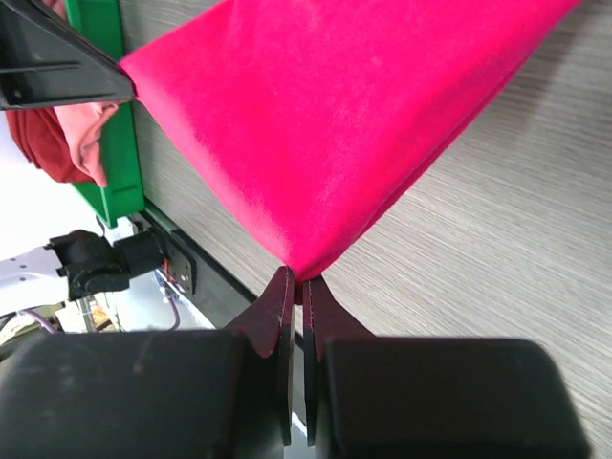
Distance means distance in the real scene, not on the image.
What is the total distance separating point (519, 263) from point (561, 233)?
0.028m

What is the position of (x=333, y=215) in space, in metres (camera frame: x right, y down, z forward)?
(0.010, -0.005, 0.152)

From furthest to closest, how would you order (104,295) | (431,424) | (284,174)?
(104,295) → (284,174) → (431,424)

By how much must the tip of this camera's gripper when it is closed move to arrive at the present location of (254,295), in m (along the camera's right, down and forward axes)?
(-0.060, 0.062, 0.298)

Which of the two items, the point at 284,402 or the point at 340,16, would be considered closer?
the point at 284,402

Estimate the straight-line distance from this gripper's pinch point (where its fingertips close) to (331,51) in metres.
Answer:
0.125

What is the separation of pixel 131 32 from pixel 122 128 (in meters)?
0.127

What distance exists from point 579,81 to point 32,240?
2.960 feet

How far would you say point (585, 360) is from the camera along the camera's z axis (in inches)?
7.90

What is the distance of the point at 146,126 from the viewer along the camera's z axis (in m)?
0.501

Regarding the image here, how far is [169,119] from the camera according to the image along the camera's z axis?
22.4 cm

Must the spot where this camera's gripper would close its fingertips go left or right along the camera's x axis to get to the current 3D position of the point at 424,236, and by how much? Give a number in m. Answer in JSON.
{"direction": "right", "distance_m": 0.080}

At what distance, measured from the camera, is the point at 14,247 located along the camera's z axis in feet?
2.413

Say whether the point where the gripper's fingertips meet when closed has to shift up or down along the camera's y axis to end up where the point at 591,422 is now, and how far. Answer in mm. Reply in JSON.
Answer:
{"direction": "down", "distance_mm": 91}

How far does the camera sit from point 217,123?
0.666 ft

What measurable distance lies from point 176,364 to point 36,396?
12 mm

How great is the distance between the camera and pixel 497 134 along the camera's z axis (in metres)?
0.196

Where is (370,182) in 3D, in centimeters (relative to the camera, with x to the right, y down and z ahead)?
(2.7, -2.0, 15.8)

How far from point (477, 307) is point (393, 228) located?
0.075 metres

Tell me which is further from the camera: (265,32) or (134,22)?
(134,22)

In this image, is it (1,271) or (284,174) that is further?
(1,271)

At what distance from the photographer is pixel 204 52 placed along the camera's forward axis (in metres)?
0.235

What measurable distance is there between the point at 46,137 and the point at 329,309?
695 millimetres

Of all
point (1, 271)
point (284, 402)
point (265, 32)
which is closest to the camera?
point (284, 402)

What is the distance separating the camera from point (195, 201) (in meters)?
0.470

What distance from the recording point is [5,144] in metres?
0.649

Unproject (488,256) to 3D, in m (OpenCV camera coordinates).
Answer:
(0.108, 0.016, 0.222)
